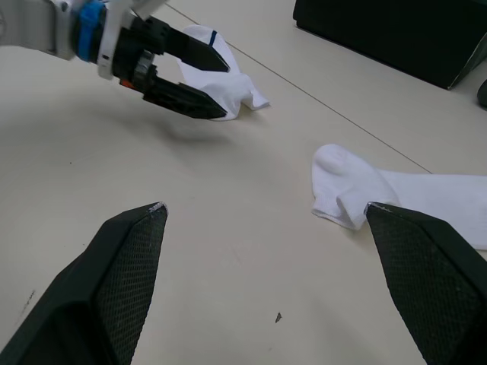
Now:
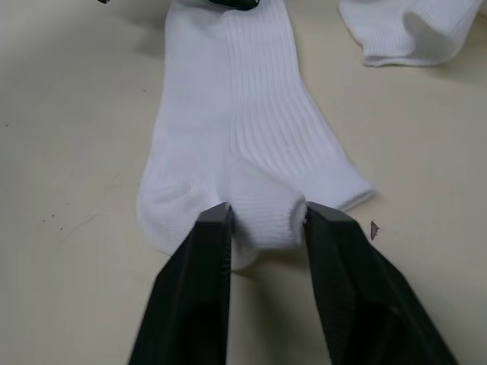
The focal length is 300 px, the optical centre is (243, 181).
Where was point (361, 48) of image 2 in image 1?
[314, 200]
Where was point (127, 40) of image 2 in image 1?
[170, 134]
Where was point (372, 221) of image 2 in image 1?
[279, 312]
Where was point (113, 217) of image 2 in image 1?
hidden
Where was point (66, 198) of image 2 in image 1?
hidden
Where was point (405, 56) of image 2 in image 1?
[335, 217]
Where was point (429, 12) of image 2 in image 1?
[348, 202]
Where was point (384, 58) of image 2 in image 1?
[324, 213]
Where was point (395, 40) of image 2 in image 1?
[333, 205]
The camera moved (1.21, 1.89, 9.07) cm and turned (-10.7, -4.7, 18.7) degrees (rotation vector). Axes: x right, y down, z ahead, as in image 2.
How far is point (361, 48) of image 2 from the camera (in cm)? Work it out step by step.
In image 1: (314, 200)
Lens distortion: small
With the camera's turn undone = (314, 200) rotated by (10.7, 4.7, -18.7) degrees = (334, 116)
Disparity in y = 116 - 48 = 68 px
Pixels from centre = 116 - 181 = -65 px
Depth = (focal length * move down - pixels from centre * move ahead) / disparity = (300 * 1.89 - (-65) * 9.07) / 68 = (567 - (-589.55)) / 68 = 1156.55 / 68 = 17.0 cm
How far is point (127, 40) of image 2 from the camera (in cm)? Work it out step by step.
In image 1: (170, 134)
Lens distortion: small
With the camera's turn undone = (170, 134) rotated by (10.7, 4.7, -18.7) degrees = (172, 100)
Disparity in y = 100 - 40 = 60 px
Pixels from centre = 100 - 181 = -81 px
Depth = (focal length * move down - pixels from centre * move ahead) / disparity = (300 * 1.89 - (-81) * 9.07) / 60 = (567 - (-734.67)) / 60 = 1301.67 / 60 = 21.7 cm
